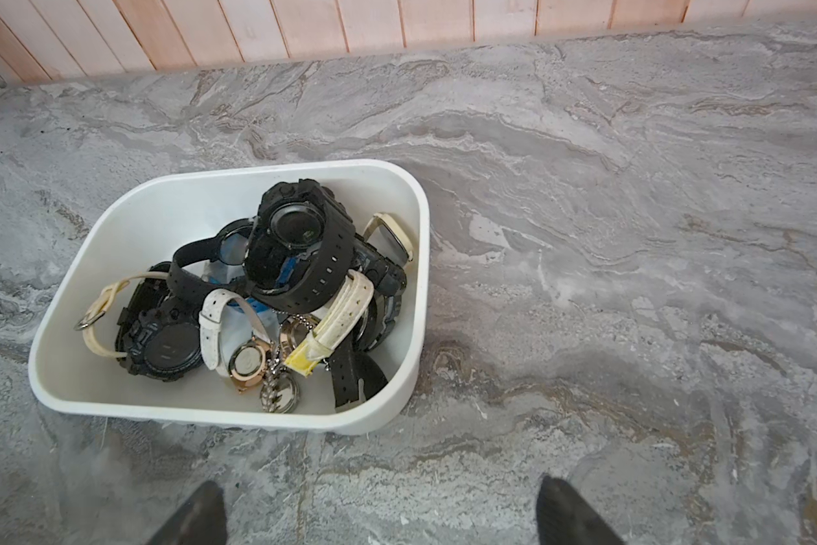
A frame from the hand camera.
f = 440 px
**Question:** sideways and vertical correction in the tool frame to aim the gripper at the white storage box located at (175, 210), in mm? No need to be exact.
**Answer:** left: 171 mm, down: 36 mm

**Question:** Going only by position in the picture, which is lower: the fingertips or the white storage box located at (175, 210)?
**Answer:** the fingertips

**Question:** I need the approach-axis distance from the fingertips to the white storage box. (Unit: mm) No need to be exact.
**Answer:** 264 mm

